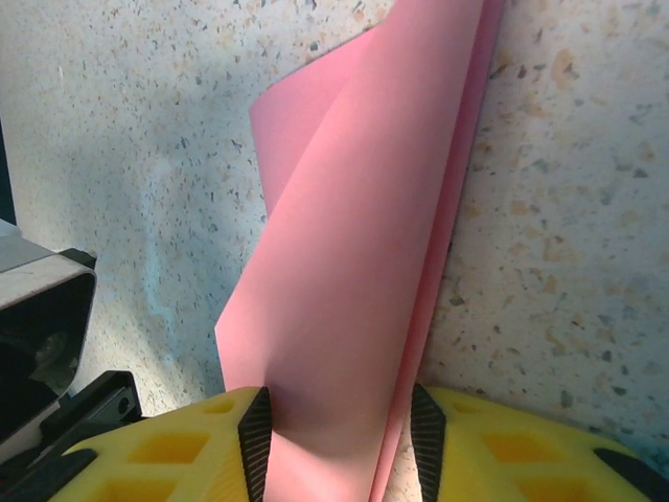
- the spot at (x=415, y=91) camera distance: 0.062 m.
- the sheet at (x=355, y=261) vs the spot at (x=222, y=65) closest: The sheet at (x=355, y=261).
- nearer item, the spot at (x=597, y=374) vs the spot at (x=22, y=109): The spot at (x=597, y=374).
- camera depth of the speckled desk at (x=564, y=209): 0.069 m.
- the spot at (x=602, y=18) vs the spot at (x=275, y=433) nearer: The spot at (x=602, y=18).
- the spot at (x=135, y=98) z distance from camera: 0.194 m.
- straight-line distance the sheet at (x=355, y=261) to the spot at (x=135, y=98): 0.174 m.
